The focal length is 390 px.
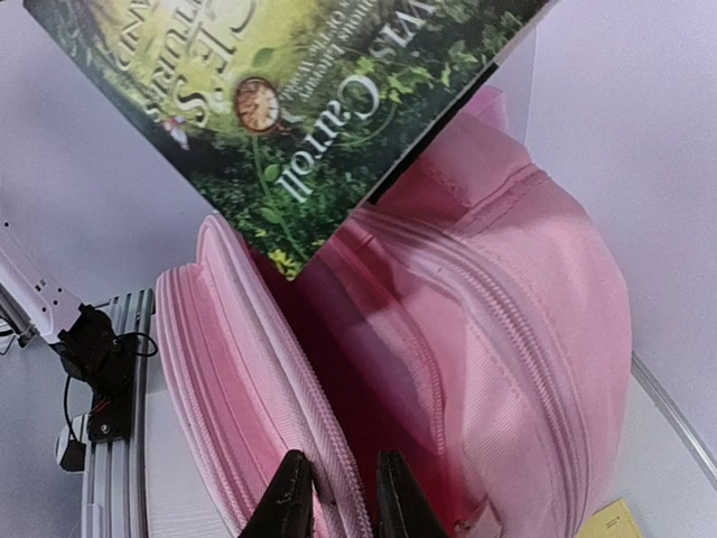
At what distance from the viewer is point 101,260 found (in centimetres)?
59.2

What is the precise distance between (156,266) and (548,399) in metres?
0.667

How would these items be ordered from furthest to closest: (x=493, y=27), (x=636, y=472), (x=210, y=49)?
(x=636, y=472) > (x=210, y=49) > (x=493, y=27)

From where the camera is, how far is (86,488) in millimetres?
382

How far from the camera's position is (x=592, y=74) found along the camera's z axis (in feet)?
1.512

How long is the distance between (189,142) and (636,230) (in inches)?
23.29

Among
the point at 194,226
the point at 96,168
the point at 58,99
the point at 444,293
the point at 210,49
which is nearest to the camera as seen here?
the point at 210,49

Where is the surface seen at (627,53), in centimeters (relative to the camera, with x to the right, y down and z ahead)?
(38.7, -30.2, 38.2)

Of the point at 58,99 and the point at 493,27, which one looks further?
the point at 58,99

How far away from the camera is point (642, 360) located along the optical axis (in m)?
0.487

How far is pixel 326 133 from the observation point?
102 millimetres

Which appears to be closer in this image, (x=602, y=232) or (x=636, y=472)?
(x=636, y=472)

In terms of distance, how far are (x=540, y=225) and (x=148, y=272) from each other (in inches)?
26.28

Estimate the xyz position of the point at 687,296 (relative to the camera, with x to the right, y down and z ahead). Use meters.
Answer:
(0.463, 0.036, 0.389)

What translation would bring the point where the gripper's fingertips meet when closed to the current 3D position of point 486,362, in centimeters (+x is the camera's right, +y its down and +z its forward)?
(4.2, -2.1, 2.3)

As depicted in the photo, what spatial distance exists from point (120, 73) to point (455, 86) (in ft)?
0.404

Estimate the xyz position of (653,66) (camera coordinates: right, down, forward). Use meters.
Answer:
(0.400, -0.268, 0.350)

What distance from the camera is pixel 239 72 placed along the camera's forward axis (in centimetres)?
10.1

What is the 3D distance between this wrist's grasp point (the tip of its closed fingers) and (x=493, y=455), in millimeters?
51

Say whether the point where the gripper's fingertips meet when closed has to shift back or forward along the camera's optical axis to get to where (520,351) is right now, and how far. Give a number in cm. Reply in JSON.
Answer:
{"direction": "forward", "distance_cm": 2.1}

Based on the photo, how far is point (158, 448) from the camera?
0.441 m

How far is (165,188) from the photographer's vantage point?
0.550 meters

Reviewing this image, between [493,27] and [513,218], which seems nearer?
[493,27]

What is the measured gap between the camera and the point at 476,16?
2.88 inches

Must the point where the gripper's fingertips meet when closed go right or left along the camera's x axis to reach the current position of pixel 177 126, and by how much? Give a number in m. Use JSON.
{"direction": "left", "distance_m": 0.063}

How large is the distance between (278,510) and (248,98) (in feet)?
0.351

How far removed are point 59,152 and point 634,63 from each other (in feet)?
2.786
